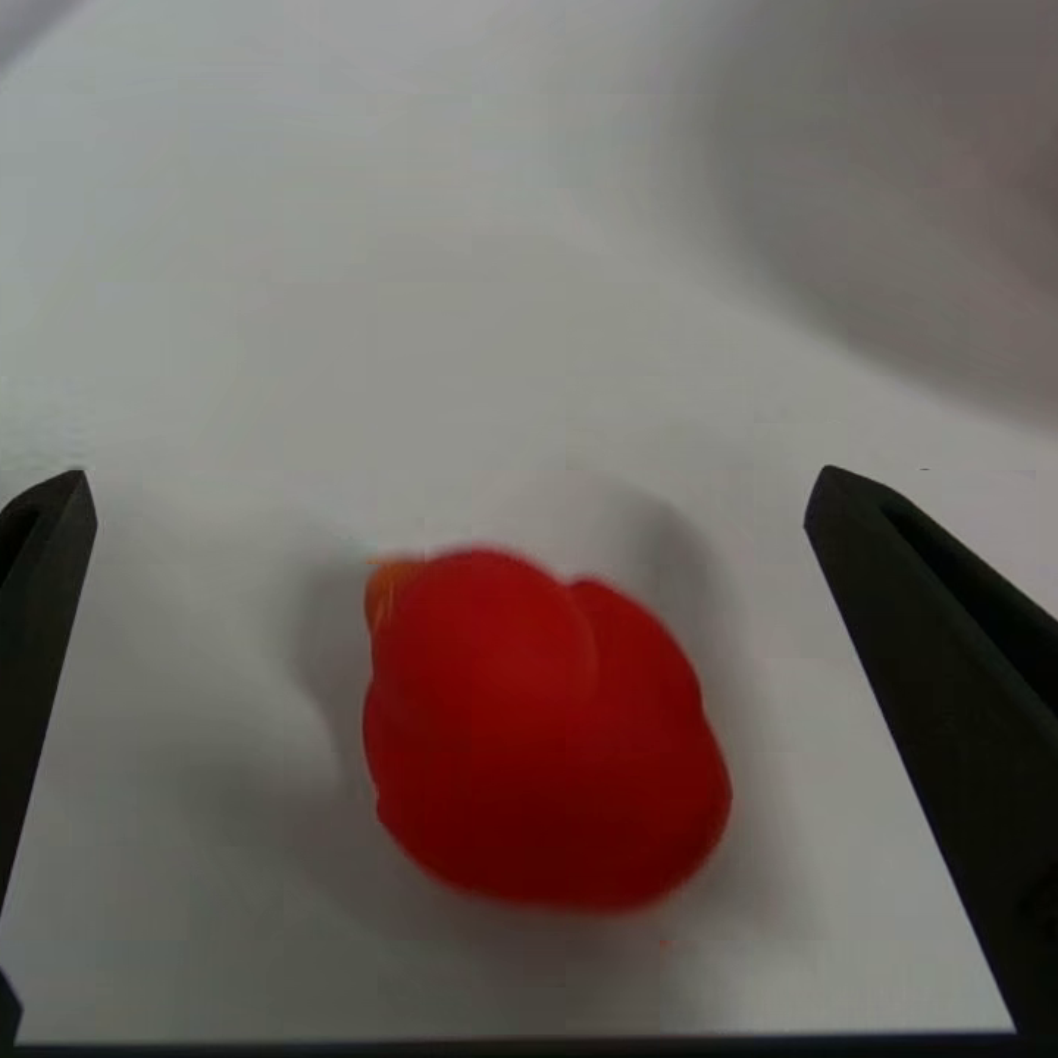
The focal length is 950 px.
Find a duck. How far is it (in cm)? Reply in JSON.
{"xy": [545, 729], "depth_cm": 12.0}
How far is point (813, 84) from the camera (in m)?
0.19
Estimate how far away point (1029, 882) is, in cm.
7.9
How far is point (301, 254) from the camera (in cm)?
18.6
